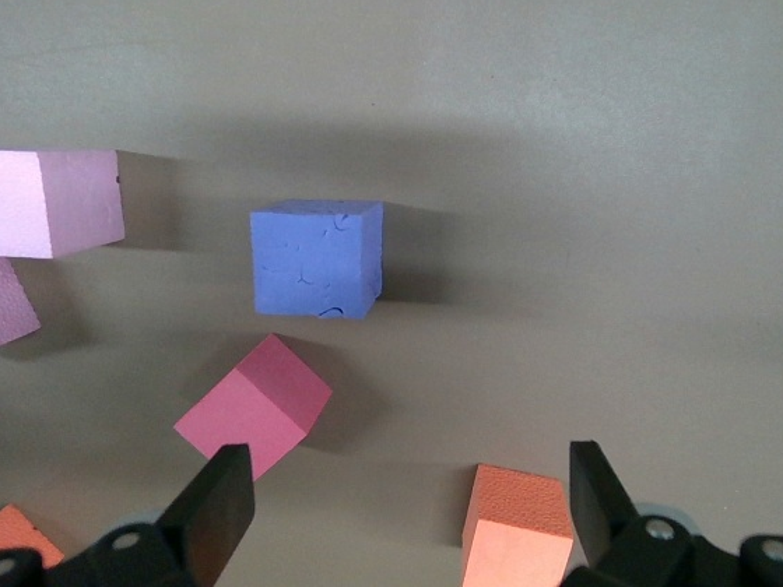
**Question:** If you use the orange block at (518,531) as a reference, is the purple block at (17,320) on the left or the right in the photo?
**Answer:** Left.

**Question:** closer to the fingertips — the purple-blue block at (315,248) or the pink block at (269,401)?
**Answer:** The purple-blue block.

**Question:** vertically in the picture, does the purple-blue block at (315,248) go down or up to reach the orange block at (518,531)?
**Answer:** Down.

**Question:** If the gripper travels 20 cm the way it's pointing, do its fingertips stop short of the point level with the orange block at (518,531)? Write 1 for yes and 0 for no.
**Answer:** 0

